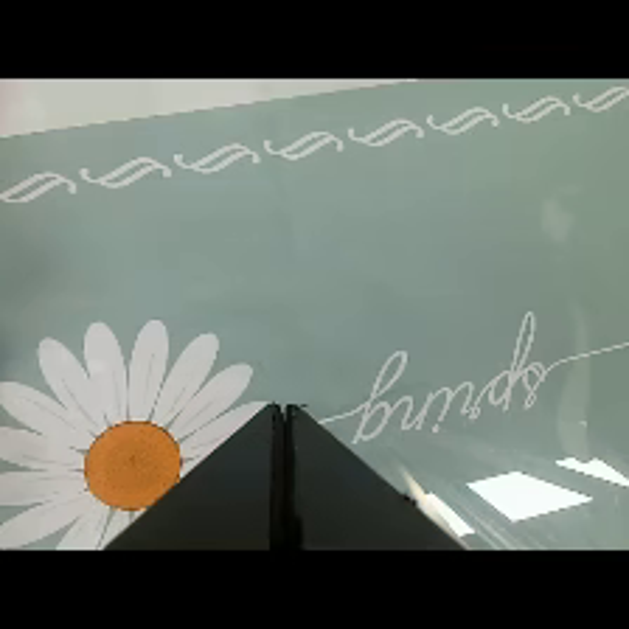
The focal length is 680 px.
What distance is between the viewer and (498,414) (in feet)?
1.016

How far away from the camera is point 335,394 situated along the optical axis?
0.938 feet

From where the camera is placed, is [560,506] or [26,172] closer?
[26,172]

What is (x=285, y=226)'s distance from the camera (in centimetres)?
26.7

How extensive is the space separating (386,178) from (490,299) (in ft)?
0.238

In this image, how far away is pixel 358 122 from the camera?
26.8cm

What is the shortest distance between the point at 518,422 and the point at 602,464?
0.180ft

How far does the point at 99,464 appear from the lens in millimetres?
263

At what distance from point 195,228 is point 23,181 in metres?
0.063

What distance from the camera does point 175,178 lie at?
0.829ft

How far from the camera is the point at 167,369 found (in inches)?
10.40

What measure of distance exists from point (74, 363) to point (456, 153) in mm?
176

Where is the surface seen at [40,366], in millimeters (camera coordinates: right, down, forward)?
(-94, 15, 251)

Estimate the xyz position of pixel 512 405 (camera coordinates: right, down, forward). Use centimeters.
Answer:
(10.1, 3.7, 31.1)

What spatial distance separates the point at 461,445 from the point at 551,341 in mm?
64

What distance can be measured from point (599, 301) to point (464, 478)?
0.340 ft

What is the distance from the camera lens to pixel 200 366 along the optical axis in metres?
0.268

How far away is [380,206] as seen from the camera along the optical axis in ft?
0.909

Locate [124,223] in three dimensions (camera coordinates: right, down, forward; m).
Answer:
(-0.062, -0.038, 0.250)
